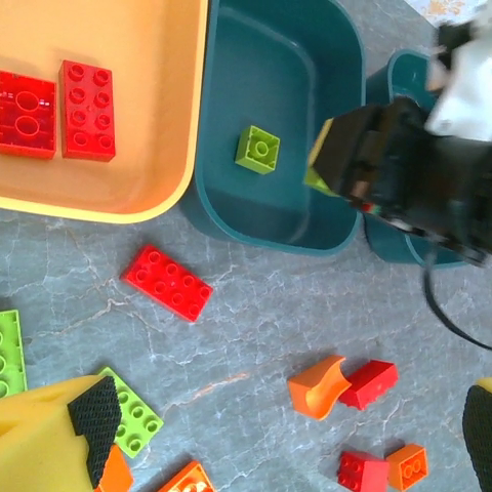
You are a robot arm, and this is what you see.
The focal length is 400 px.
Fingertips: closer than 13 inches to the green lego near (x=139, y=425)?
yes
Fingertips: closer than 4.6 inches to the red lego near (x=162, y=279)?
no
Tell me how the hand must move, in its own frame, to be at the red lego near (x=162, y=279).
left 3.8 inches, then down 3.2 inches, then forward 7.5 inches
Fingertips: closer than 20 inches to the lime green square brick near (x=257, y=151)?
yes
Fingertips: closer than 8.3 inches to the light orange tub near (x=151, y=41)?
no
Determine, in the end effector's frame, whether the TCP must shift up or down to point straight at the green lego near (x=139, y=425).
down
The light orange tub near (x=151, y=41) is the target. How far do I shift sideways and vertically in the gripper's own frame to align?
left 4.6 inches, then up 3.2 inches
